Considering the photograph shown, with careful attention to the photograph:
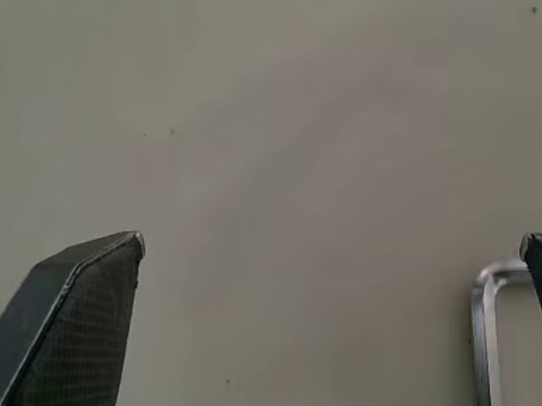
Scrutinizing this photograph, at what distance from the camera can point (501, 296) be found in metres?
0.125

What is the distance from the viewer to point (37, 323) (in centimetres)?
6.5

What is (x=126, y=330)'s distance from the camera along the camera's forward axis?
0.091 meters

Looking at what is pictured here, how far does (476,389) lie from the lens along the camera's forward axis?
0.120 meters

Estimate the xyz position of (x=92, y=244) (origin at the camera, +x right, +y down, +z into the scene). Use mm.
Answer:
(-29, 7, 89)

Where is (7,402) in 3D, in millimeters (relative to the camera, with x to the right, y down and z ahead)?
(-27, 21, 57)

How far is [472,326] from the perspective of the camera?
124 mm

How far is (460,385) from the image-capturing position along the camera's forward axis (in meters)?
0.121

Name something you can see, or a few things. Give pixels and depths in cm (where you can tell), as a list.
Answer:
- loose hex key (489, 392): 12.0 cm
- beige table (282, 55)

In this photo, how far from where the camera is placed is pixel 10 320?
0.066 m

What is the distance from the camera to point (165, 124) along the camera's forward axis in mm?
153
